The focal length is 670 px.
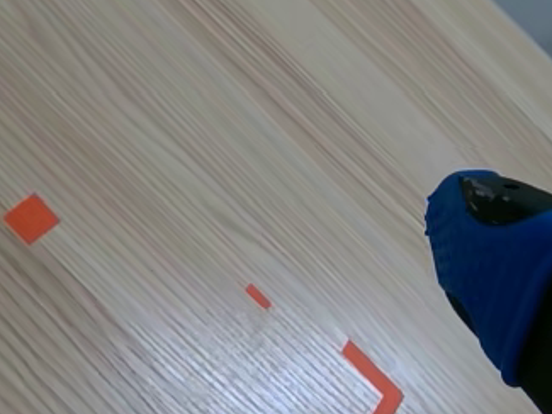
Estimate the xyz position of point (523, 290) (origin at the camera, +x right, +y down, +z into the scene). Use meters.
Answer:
(0.033, 0.011, 0.093)

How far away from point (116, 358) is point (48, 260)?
0.186ft

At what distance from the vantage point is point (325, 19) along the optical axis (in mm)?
447

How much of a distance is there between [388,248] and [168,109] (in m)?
0.15

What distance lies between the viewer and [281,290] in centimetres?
36.6

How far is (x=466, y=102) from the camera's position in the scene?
19.10 inches

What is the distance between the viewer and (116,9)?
373 millimetres

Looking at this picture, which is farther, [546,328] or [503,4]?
[503,4]

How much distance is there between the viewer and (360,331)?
1.251 ft

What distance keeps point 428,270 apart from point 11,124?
0.848ft

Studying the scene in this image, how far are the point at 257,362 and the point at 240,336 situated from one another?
0.01m

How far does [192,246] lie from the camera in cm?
34.9

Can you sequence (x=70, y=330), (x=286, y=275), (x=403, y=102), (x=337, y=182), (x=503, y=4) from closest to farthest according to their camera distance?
(x=70, y=330), (x=286, y=275), (x=337, y=182), (x=403, y=102), (x=503, y=4)

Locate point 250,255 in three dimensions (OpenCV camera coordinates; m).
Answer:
(-0.014, 0.026, 0.364)

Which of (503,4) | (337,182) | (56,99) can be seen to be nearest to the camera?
(56,99)

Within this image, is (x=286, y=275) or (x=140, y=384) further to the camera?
(x=286, y=275)

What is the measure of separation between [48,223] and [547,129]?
14.93 inches

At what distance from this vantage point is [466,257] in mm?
104

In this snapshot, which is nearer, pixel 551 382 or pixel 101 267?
pixel 551 382

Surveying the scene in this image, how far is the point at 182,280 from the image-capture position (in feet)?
1.12

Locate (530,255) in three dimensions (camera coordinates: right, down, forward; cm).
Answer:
(3.3, 0.6, 9.1)

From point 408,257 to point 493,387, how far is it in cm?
9.2

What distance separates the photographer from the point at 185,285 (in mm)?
341
